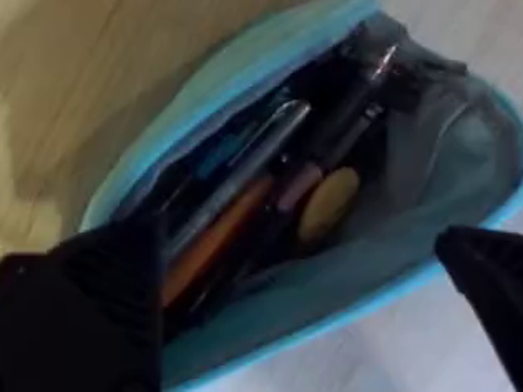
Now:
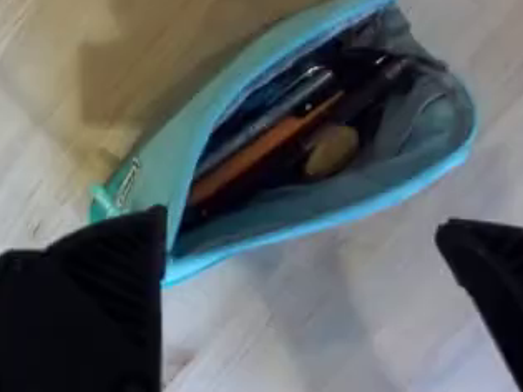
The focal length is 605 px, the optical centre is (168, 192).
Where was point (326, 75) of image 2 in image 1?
[302, 112]
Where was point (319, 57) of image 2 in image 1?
[290, 89]
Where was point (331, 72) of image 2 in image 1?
[308, 106]
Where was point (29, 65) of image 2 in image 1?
out of view
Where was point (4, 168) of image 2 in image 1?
out of view
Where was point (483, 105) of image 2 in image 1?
[506, 94]
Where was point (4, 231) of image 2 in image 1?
out of view
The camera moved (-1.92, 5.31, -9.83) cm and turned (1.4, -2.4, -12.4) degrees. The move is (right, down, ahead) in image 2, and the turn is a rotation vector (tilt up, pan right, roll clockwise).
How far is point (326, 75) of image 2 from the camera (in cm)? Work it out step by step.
In image 1: (302, 112)
Lens distortion: small
Without the rotation = (302, 112) rotated by (-1.4, 2.4, 12.4) degrees = (341, 160)
Parallax in y = 160 - 75 = 85 px
Pixels from centre = 160 - 192 = -32 px
Depth = (focal length * move down - pixels from centre * move ahead) / parallax = (605 * 5.31 - (-32) * (-9.83)) / 85 = (3212.55 - 314.56) / 85 = 2897.99 / 85 = 34.1 cm
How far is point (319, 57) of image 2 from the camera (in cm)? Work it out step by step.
In image 1: (290, 89)
Lens distortion: small
Without the rotation = (290, 89) rotated by (-1.4, 2.4, 12.4) degrees = (334, 135)
Parallax in y = 135 - 57 = 78 px
Pixels from centre = 135 - 192 = -57 px
Depth = (focal length * move down - pixels from centre * move ahead) / parallax = (605 * 5.31 - (-57) * (-9.83)) / 78 = (3212.55 - 560.31) / 78 = 2652.24 / 78 = 34.0 cm
